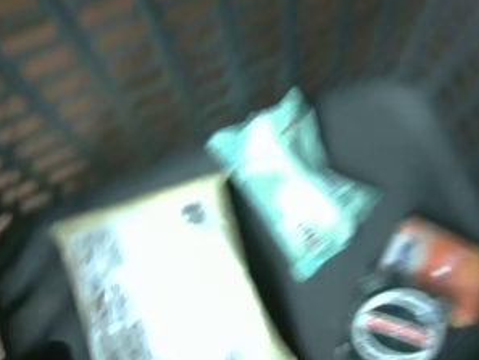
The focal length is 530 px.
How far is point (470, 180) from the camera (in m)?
0.404
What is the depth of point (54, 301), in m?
0.376
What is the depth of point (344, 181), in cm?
40.6
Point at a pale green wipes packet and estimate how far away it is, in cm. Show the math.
Location: (313, 204)
Opposite edges: (255, 114), (343, 247)
Span in pixels = sqrt((343 - 255)^2 + (247 - 114)^2) = 159 px
Physical span ≈ 11.7 cm
Depth = focal length * physical span / span in pixels = 530 * 11.7 / 159 = 39.0 cm
